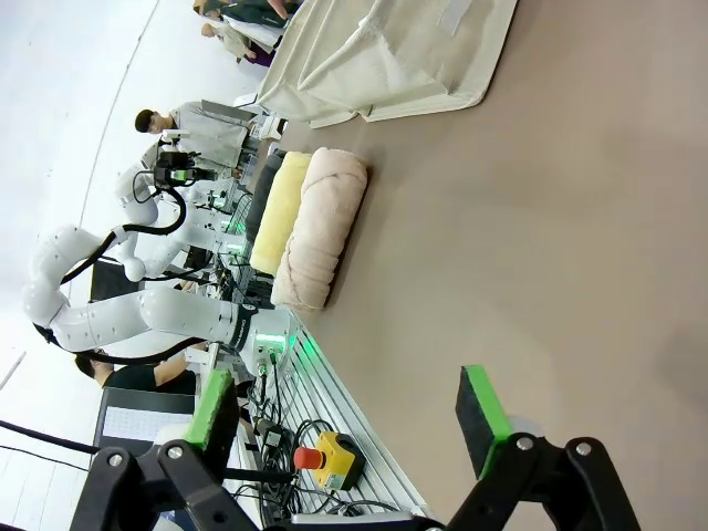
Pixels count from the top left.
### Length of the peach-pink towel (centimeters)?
21.3 cm

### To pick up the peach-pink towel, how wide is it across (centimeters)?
7.1 cm

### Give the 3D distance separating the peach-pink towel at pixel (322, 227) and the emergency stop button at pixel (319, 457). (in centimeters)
37.3 cm

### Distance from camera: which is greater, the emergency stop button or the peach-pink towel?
The emergency stop button

